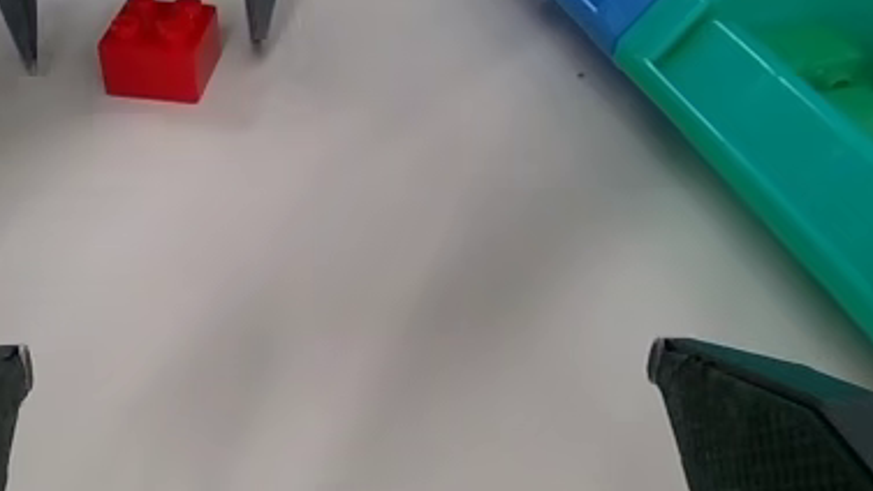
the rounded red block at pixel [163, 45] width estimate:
1.5 inches.
